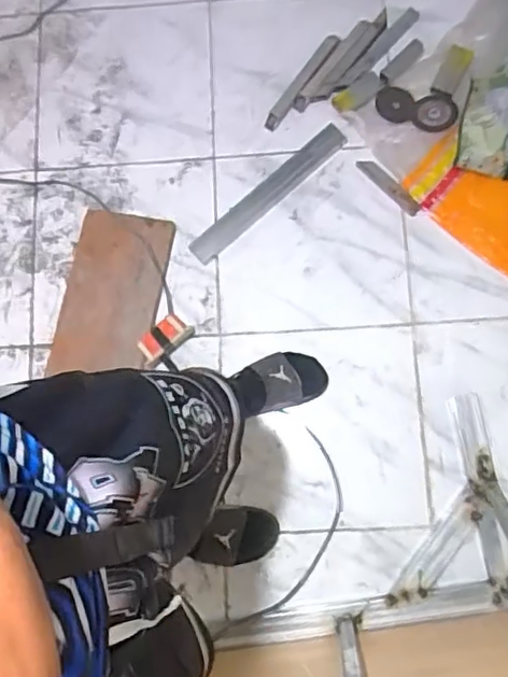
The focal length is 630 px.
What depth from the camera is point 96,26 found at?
1.423 metres

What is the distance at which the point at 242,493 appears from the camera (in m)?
1.182

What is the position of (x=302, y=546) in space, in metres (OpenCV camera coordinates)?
(0.091, 0.383, 1.151)

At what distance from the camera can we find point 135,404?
0.548m

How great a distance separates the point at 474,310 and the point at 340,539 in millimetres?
506

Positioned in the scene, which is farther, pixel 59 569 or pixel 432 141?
pixel 432 141

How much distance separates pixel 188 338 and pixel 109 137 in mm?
465

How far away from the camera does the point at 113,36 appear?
141.5 centimetres

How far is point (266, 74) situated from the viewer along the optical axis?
1.356 metres

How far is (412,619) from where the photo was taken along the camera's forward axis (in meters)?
1.076

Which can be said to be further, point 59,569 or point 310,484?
point 310,484

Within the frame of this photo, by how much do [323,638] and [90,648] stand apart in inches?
32.07

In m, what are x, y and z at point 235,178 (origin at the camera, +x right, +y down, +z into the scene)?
(-0.038, -0.334, 1.309)

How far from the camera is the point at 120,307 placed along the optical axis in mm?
1276

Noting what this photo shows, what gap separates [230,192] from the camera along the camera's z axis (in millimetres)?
1303

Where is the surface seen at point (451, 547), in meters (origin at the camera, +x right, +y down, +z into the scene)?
(0.353, 0.373, 1.100)

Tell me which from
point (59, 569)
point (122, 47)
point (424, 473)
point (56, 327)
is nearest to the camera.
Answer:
point (59, 569)

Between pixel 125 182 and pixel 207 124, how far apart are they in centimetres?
21.0

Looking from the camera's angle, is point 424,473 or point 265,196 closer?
point 424,473

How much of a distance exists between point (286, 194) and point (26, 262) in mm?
549

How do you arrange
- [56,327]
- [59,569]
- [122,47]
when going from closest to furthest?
[59,569]
[56,327]
[122,47]

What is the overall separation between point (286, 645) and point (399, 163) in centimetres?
94.1

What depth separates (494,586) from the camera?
107.0cm
